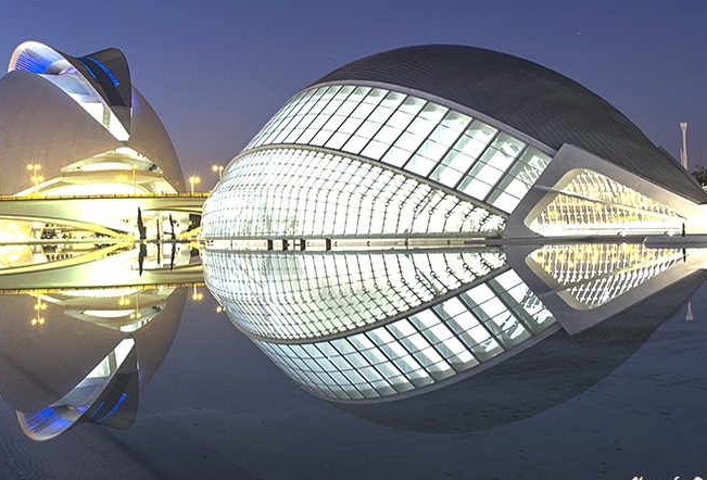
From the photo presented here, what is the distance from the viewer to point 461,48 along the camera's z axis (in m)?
40.2

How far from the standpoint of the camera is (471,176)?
30.9 meters

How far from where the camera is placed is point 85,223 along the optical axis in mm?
64169

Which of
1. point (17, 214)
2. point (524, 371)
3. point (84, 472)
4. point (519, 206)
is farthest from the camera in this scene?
point (17, 214)

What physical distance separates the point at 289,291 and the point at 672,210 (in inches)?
1010

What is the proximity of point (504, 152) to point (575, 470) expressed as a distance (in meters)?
28.5

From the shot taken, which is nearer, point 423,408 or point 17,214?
point 423,408

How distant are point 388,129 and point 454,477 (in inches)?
1153

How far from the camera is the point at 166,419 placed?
5.68 meters

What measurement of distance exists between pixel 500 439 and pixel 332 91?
108 ft

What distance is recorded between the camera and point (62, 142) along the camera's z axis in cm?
6959

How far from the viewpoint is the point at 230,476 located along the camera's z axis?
4.27 meters

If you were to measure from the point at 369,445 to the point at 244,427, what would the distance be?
3.37 ft

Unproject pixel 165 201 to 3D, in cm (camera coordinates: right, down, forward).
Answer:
(-1616, -333, 6635)

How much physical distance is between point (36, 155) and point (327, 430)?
2797 inches

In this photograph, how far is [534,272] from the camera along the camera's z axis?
58.1ft

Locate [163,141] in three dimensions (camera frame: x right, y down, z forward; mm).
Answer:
(-19410, -10063, 78649)

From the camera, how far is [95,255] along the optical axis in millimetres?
39204

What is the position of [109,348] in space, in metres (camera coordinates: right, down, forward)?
(-2.77, 1.22, 8.81)

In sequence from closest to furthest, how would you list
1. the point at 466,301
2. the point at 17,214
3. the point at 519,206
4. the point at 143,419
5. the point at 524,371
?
the point at 143,419 → the point at 524,371 → the point at 466,301 → the point at 519,206 → the point at 17,214

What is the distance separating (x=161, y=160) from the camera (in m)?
77.3

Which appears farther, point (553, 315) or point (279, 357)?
point (553, 315)

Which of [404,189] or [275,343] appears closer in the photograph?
[275,343]
